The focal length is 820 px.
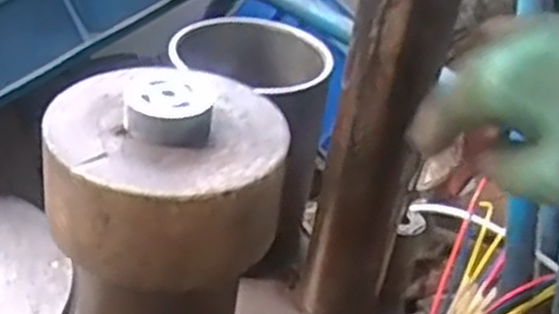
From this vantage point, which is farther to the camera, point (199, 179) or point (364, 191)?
point (364, 191)

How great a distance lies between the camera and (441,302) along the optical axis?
2.683ft

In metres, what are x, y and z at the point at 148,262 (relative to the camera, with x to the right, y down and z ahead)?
(-0.074, 0.060, 0.457)

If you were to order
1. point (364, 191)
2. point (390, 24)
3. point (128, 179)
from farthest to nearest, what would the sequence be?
point (364, 191)
point (390, 24)
point (128, 179)

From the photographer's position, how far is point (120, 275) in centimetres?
46.3

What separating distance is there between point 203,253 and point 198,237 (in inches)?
0.59

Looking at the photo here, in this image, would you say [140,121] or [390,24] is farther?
[390,24]

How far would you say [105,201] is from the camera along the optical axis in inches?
17.19

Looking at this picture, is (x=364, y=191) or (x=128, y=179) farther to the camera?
(x=364, y=191)

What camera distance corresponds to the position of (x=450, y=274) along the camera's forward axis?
82.6cm

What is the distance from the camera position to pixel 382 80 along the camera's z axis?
1.821ft

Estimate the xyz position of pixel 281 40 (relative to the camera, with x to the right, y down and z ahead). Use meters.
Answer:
(0.001, -0.099, 0.705)

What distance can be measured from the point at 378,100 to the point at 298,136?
0.560ft

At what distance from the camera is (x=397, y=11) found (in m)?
0.534

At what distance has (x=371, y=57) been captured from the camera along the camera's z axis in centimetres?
55.2

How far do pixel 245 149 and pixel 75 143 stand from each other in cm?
9.9

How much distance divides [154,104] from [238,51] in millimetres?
238

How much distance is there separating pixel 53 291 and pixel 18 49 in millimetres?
229

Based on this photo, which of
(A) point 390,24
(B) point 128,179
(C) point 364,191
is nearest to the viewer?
(B) point 128,179

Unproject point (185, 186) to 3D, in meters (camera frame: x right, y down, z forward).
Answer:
(-0.051, 0.016, 0.436)

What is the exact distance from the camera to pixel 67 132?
468mm

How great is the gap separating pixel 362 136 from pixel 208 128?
140 mm

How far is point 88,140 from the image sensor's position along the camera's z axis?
0.466m
